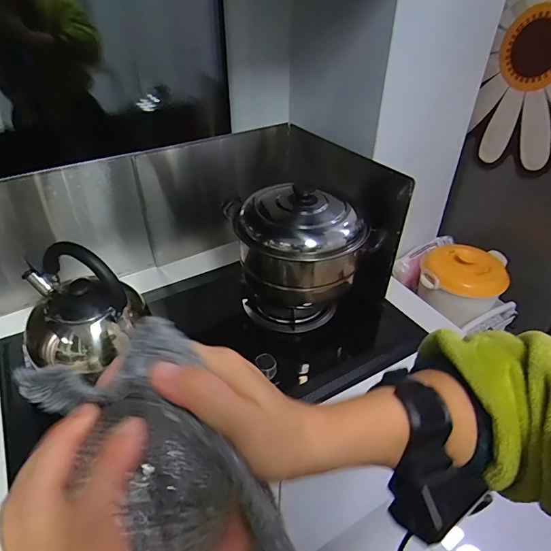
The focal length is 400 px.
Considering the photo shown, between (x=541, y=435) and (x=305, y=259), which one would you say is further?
(x=305, y=259)

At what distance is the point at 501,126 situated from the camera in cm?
93.0

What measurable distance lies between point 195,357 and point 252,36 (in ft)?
3.039

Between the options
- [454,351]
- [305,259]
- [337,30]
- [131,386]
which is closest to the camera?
[131,386]

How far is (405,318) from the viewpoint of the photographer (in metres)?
0.876

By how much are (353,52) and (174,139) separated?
1007 mm

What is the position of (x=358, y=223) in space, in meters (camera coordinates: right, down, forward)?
(0.161, -0.101, 0.787)

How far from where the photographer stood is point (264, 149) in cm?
112.5

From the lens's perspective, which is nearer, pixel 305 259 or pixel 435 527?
pixel 435 527

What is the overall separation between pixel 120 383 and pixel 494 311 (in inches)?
39.99

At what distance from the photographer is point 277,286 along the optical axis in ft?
2.533

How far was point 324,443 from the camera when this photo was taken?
0.232 metres

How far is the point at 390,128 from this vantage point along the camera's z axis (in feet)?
4.000

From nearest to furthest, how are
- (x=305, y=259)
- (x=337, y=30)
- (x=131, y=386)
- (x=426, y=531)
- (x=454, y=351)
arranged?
(x=131, y=386)
(x=426, y=531)
(x=454, y=351)
(x=305, y=259)
(x=337, y=30)

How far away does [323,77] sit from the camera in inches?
36.03

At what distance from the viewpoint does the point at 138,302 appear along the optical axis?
2.287 ft

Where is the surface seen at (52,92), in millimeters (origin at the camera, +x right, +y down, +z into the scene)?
(-804, -657, 1453)

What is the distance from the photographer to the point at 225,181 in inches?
46.62

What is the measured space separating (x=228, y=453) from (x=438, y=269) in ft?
2.763

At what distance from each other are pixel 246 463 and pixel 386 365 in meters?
0.602

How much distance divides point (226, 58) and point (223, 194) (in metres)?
0.367

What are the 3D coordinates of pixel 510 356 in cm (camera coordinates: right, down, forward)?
(16.5, 5.7, 28.4)

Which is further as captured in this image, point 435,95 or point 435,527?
point 435,95
